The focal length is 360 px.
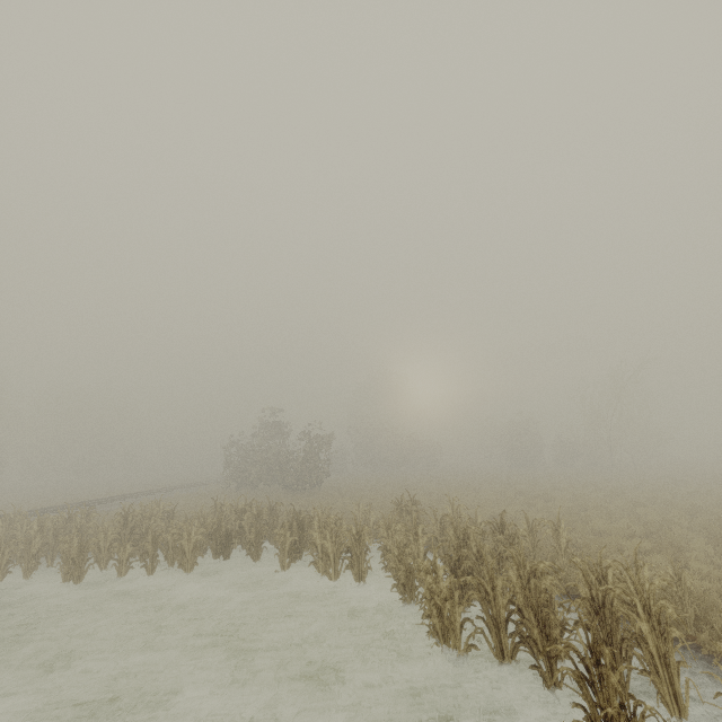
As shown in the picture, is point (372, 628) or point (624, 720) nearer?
point (624, 720)

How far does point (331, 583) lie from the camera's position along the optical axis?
33.6 feet

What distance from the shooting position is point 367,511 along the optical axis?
1384 cm

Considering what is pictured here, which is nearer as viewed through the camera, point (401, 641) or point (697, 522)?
point (401, 641)

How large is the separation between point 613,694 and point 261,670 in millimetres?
6026

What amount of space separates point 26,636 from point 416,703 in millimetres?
9159

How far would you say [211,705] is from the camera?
20.0 feet

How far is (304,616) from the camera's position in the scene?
353 inches

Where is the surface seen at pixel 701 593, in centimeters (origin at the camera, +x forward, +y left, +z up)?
(678, -639, -438)

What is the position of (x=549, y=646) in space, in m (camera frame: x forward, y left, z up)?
(4.41, -2.31, -3.50)

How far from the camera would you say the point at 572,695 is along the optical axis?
5.61m

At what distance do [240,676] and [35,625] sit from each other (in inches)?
245

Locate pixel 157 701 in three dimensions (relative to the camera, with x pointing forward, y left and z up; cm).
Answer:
(626, 353, -590)

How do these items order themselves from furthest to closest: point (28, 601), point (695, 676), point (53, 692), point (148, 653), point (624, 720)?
point (28, 601)
point (148, 653)
point (53, 692)
point (695, 676)
point (624, 720)

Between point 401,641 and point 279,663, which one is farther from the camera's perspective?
point 401,641

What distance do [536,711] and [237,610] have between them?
283 inches

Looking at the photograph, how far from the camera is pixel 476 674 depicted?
6383 mm

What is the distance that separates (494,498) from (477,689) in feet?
54.3

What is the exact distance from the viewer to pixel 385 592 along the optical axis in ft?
32.9

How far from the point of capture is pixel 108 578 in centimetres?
1192

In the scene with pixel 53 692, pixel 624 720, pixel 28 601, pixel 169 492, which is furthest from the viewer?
pixel 169 492

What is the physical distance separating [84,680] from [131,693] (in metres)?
1.20

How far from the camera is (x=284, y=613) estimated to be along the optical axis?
918 centimetres
